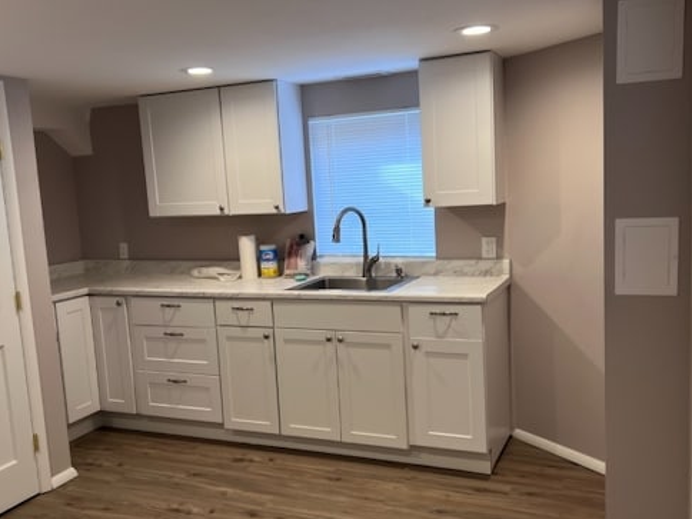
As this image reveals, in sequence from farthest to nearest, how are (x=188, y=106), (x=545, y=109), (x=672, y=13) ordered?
(x=188, y=106) > (x=545, y=109) > (x=672, y=13)

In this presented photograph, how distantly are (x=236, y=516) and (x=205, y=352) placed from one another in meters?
1.11

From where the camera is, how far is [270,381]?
3771mm

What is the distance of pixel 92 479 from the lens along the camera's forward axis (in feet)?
11.7

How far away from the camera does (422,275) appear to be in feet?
13.1

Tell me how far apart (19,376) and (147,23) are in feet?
6.28

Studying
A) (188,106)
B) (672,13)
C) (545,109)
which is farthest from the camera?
(188,106)

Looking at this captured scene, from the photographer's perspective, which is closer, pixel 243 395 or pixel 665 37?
pixel 665 37

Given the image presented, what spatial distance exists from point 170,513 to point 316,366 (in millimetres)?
1046

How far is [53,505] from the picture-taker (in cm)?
329

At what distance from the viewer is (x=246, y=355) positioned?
3825mm

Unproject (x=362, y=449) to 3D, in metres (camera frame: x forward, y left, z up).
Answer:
(3.65, -0.09, -1.04)

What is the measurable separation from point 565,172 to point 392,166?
104 cm

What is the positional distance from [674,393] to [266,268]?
2.54 metres

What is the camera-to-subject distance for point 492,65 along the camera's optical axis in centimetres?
342

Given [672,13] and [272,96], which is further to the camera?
[272,96]

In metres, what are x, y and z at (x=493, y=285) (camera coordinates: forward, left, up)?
(3.50, -0.77, -0.13)

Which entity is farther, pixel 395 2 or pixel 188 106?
pixel 188 106

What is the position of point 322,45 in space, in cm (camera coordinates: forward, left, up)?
(302, 11, 96)

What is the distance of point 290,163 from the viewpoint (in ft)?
13.3

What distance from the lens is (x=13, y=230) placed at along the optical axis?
328 centimetres

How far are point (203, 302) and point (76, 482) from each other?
119 cm

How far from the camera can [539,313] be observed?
364 centimetres
